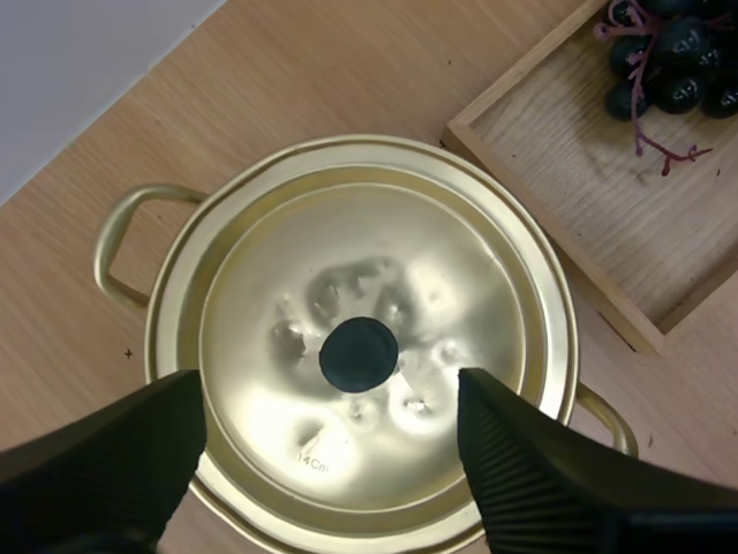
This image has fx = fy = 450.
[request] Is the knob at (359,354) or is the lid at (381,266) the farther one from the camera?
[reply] The lid, by depth.
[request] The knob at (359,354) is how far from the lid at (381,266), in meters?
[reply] They're about 0.041 meters apart.
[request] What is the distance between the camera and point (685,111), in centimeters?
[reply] Close to 21.4 centimeters.
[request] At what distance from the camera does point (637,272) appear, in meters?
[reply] Somewhere near 0.239 meters.
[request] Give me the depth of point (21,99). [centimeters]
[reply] The depth is 25.3 centimeters.
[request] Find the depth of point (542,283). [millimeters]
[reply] Looks like 178 millimeters.
